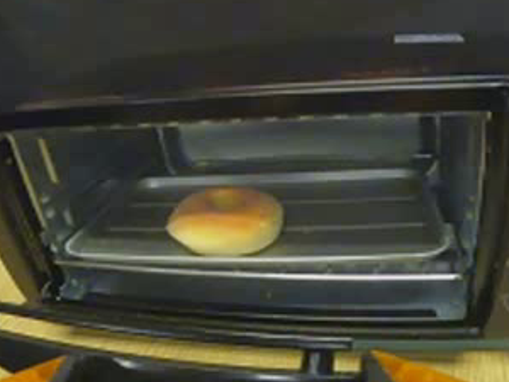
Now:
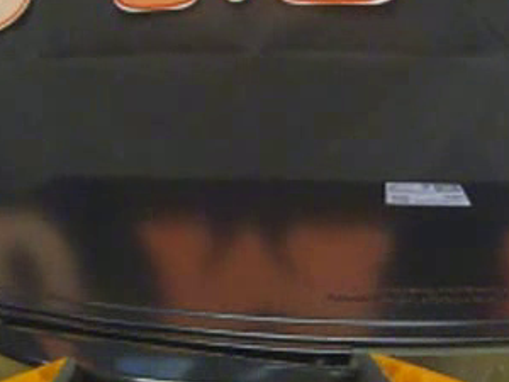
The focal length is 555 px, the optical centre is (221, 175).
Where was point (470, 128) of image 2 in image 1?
[477, 19]
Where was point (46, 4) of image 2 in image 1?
out of view
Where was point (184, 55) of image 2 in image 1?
out of view
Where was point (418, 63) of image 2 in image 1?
out of view
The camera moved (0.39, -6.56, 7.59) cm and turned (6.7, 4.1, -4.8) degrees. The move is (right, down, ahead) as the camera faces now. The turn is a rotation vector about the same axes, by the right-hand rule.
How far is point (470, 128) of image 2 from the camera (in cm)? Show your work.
Same point in image 1: (477, 19)
Lens distortion: too large to triangulate
Depth: about 63.3 cm
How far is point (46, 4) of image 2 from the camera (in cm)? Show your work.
Same point in image 1: out of view, so can't triangulate
Depth: about 74.2 cm
